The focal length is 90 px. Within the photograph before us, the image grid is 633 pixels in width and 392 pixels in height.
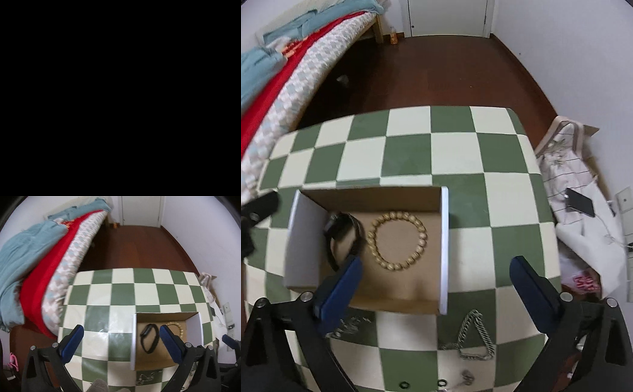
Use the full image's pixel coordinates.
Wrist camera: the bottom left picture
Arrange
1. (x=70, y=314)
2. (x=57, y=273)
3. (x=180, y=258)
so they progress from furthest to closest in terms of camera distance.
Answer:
1. (x=180, y=258)
2. (x=57, y=273)
3. (x=70, y=314)

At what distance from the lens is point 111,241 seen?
1.241 meters

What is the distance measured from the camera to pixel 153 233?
1.398 metres

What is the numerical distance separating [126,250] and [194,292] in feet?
3.437

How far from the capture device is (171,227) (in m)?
1.154

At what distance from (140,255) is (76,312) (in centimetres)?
104.8

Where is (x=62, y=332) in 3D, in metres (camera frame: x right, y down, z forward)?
(-0.191, 0.109, 0.239)

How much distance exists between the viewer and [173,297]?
0.279 metres

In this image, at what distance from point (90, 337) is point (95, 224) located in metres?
1.001

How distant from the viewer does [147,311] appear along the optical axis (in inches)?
10.37

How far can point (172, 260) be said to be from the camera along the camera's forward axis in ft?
3.317

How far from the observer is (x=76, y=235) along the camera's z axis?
1.636 feet

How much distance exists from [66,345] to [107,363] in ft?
0.621

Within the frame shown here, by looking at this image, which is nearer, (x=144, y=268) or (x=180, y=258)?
(x=144, y=268)

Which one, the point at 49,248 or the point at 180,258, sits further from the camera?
the point at 180,258

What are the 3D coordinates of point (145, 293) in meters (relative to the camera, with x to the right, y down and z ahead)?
(0.079, -0.015, 0.290)

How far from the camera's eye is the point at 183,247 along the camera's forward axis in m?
1.031

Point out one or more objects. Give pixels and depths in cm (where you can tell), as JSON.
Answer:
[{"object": "open cardboard box", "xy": [133, 339], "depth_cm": 16.5}, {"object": "black watch band", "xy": [149, 337]}, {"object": "wooden bead bracelet", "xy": [180, 328]}]
